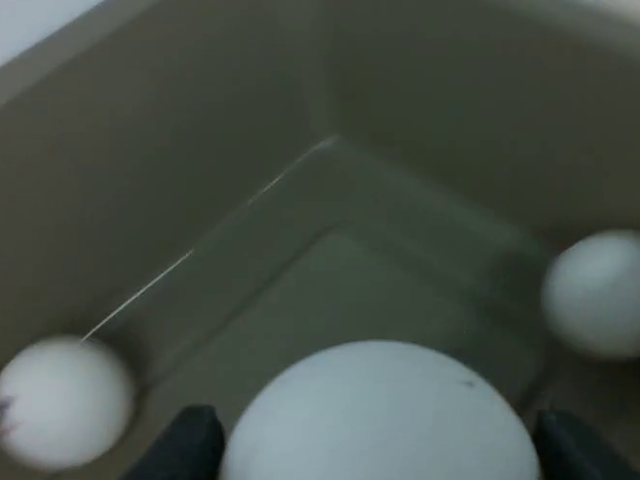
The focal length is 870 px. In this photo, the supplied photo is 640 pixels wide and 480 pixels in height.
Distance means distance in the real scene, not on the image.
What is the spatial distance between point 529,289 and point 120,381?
0.14 meters

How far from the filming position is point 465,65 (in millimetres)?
300

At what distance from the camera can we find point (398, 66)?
0.33 metres

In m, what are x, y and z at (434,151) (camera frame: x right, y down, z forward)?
(0.044, -0.034, 0.335)

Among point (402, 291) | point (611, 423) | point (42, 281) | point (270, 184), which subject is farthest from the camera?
point (270, 184)

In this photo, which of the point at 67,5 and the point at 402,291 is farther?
the point at 402,291

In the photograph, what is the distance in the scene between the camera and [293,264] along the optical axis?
32.7 cm

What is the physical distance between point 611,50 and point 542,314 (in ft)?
0.30

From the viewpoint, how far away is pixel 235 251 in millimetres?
335

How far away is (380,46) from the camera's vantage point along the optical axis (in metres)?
0.33

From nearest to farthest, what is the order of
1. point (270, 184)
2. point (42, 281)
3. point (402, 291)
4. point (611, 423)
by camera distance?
point (611, 423)
point (42, 281)
point (402, 291)
point (270, 184)

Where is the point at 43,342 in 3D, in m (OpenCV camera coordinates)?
(-0.094, 0.035, 0.301)

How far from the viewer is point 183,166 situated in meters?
0.32

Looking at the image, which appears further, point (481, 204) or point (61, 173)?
point (481, 204)

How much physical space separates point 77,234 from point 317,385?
0.686 feet

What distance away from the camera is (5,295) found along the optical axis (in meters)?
0.28

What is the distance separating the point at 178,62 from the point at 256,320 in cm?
9.4

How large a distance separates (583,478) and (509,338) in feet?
0.66

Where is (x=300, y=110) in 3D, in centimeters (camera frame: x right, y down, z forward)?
(-0.8, -5.2, 34.9)

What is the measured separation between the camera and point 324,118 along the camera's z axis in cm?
35.8

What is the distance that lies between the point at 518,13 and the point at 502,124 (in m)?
0.04

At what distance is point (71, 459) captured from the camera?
26.3 cm

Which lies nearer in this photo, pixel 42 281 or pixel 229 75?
pixel 42 281
